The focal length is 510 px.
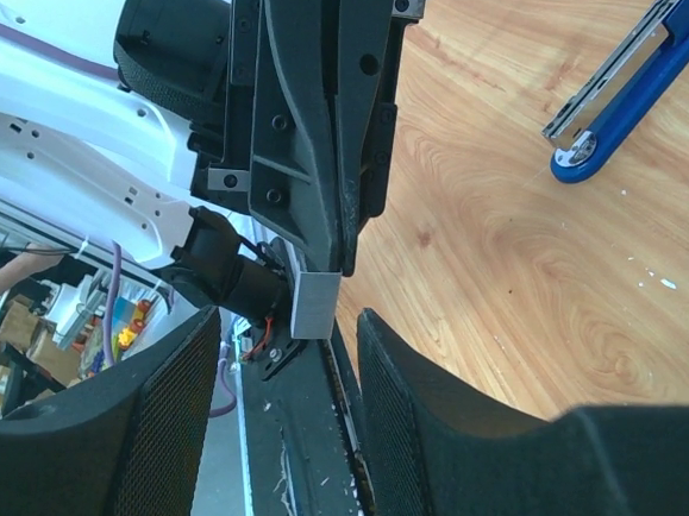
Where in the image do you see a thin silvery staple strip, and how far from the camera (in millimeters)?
(317, 304), 155 millimeters

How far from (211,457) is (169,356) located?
0.50 meters

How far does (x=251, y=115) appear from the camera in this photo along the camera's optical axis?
219 millimetres

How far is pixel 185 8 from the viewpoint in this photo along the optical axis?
24.5 centimetres

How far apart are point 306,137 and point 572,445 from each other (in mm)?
141

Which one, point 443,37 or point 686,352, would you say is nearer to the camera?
point 686,352

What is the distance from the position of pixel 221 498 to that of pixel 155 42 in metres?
0.42

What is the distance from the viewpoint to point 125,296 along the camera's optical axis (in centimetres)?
103.8

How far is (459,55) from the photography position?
545 millimetres

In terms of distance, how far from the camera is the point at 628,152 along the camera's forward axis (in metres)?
0.34

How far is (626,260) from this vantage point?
0.31 m

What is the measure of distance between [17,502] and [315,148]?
13.0 centimetres

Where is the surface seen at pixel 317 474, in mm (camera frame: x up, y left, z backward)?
(-175, 23, -412)

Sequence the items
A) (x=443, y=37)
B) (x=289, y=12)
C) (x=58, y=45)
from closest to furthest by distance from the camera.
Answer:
1. (x=289, y=12)
2. (x=58, y=45)
3. (x=443, y=37)

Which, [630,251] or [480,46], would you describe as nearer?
[630,251]

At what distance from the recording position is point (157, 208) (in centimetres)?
46.2

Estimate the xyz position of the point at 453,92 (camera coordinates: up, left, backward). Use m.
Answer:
(0.168, -0.109, -0.523)

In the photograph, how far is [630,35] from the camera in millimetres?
339
